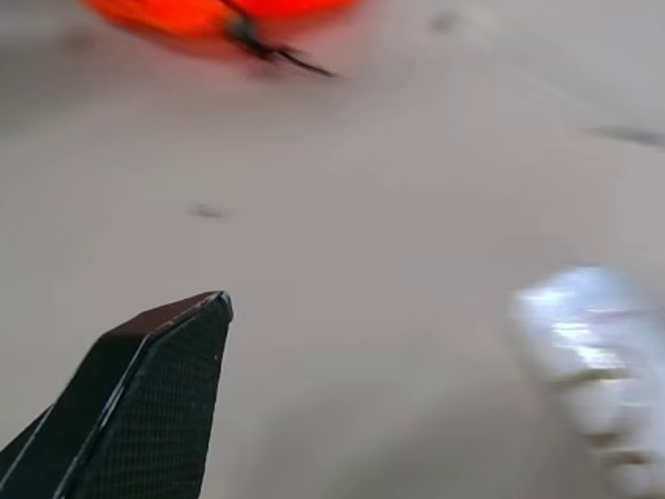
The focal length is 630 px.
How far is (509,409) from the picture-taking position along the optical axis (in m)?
0.188

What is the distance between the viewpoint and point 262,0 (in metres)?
0.344

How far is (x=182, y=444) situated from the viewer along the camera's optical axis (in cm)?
8.0

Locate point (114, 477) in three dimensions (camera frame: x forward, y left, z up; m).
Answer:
(0.064, 0.022, -0.023)

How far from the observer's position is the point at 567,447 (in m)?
0.179

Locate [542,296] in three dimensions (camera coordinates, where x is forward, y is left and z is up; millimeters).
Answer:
(196, -68, -15)

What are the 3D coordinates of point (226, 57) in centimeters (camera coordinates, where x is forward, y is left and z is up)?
(33.3, 5.5, 10.0)

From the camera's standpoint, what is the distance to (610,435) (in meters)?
0.180

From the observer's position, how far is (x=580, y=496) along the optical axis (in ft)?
0.538

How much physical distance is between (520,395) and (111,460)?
0.505 feet

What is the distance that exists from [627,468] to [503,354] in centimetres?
5.1

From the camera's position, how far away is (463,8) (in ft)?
1.277

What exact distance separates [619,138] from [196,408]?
0.279 meters

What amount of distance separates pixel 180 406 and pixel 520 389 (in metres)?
0.141

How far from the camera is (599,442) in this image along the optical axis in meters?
0.180

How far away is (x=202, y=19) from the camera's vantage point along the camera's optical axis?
32.4 centimetres

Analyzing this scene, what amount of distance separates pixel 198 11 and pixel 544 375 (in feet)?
0.813
